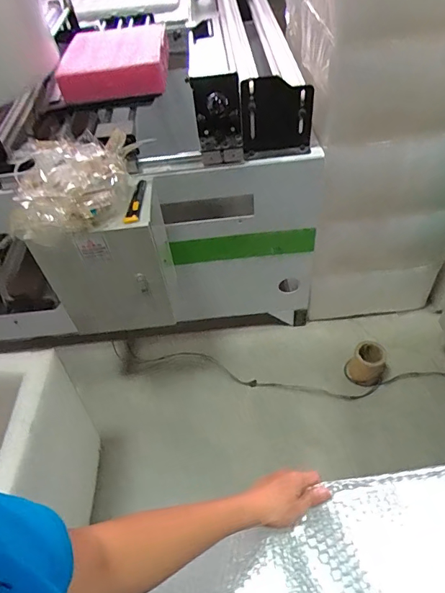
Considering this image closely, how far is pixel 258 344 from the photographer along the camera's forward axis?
156.9cm

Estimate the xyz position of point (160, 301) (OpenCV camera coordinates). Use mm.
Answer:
(-176, 15, 1178)

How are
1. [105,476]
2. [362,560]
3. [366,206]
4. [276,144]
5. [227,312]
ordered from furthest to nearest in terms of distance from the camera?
[227,312] → [105,476] → [366,206] → [276,144] → [362,560]

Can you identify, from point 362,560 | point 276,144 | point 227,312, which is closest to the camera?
point 362,560

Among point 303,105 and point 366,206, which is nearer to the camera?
point 303,105

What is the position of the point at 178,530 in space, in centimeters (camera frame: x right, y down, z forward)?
(-4.6, 24.7, 44.1)

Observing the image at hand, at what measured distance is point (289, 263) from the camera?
1392 millimetres

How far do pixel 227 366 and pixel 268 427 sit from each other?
26.3 cm

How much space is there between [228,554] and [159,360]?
41.67 inches

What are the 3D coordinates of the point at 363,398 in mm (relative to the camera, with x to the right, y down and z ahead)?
(474, 343, 1406)

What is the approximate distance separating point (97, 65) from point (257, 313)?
95.9 centimetres

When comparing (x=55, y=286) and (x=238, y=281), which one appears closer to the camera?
(x=55, y=286)

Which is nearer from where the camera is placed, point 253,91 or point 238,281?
point 253,91

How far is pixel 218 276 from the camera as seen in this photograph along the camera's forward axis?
142.3cm

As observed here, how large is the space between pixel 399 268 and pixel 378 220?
26.1 centimetres

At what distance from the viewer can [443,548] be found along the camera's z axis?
0.48m

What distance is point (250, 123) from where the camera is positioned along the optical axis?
1.05 metres

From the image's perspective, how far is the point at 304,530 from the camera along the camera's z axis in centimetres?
53.5

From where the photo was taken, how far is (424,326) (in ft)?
5.15

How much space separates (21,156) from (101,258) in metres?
0.29

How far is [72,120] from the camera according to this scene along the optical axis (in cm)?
117.4

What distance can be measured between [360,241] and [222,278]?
18.35 inches

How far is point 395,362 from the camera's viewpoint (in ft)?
5.20
